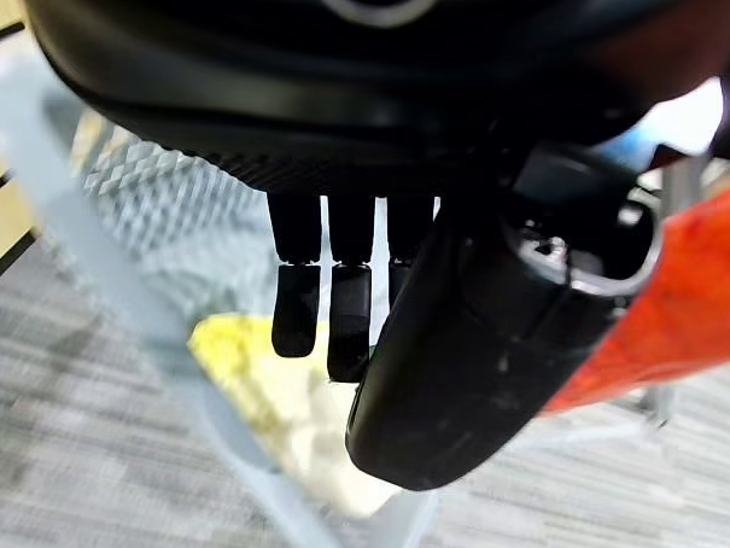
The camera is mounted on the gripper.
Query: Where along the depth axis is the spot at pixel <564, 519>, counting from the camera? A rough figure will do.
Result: Around 0.75 meters.
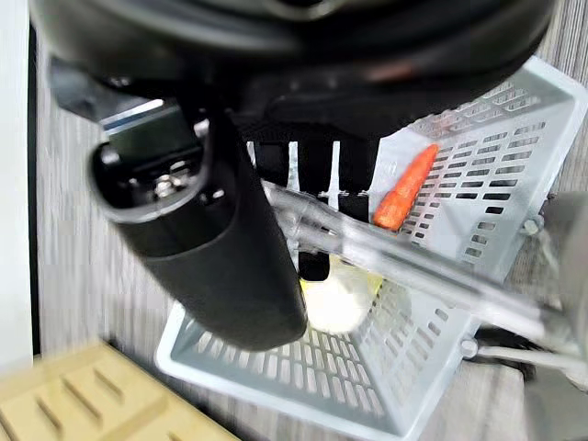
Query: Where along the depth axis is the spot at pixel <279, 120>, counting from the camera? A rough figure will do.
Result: Around 0.07 meters.
